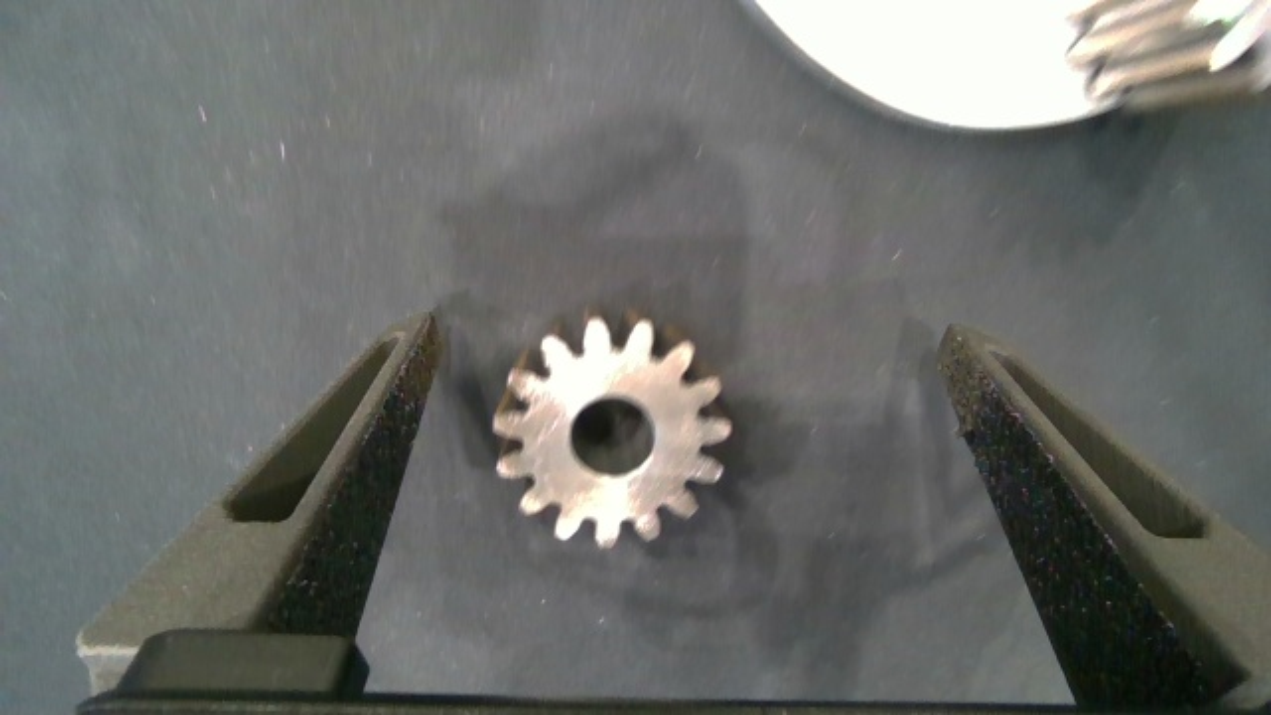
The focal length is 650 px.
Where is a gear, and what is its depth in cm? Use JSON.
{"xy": [610, 376], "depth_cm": 11.4}
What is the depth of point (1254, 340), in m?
0.153
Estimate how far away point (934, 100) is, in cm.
13.0
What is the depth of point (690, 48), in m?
0.129
